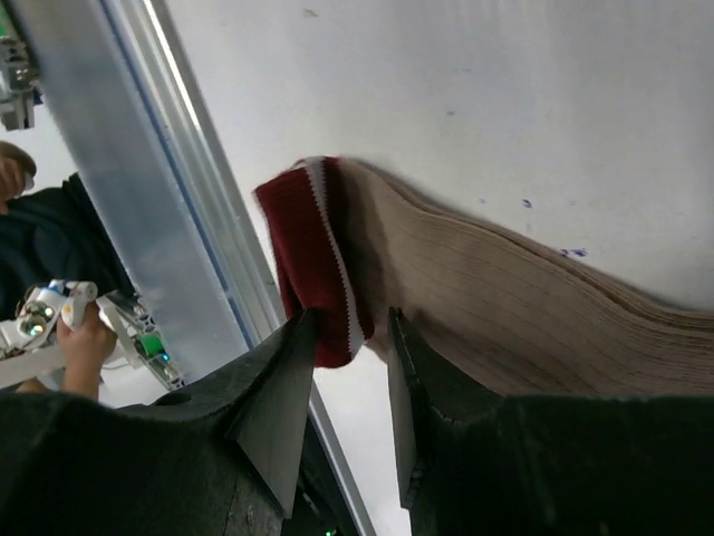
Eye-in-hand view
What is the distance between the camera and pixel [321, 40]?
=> Around 14.0 centimetres.
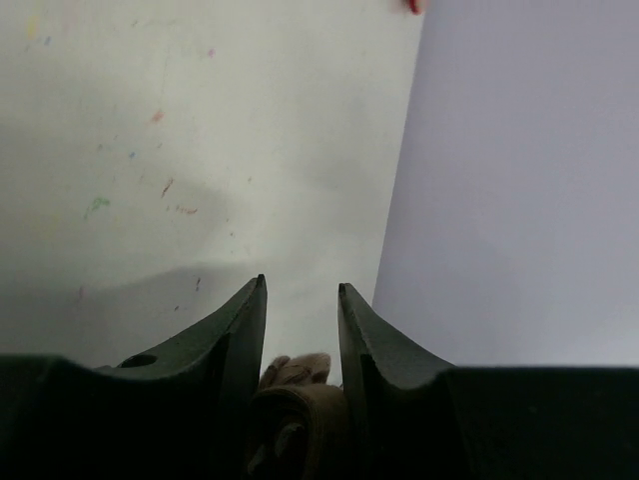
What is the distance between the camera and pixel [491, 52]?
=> Around 59.3 centimetres.
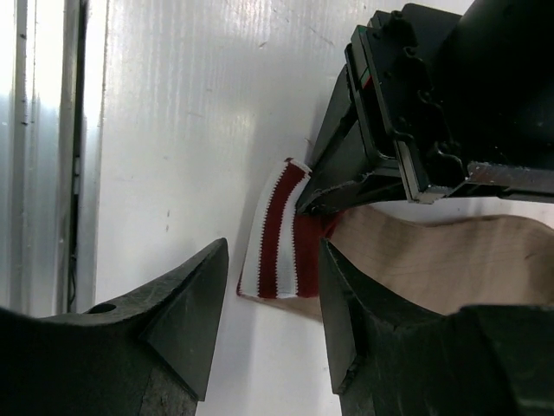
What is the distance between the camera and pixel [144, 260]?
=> Around 17.8 centimetres.
